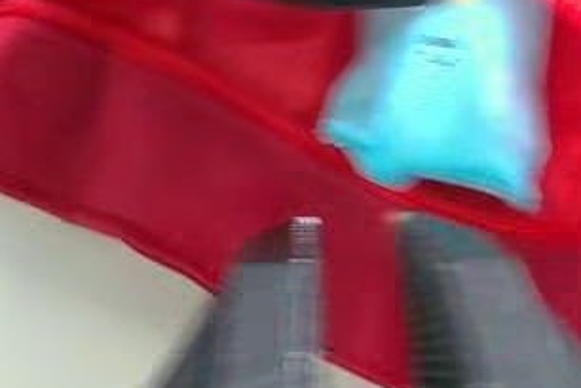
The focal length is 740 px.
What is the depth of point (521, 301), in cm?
7.0
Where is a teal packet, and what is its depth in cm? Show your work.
Position in the image: (447, 97)
Edge pixels: (343, 72), (546, 101)
Span in the image = √((546 - 343)² + (101 - 72)²) = 205 px
Real span ≈ 3.6 cm
Distance from the camera = focal length · real span / span in the image = 740 · 3.6 / 205 = 13.0 cm
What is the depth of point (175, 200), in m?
0.15
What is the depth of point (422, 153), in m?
0.13
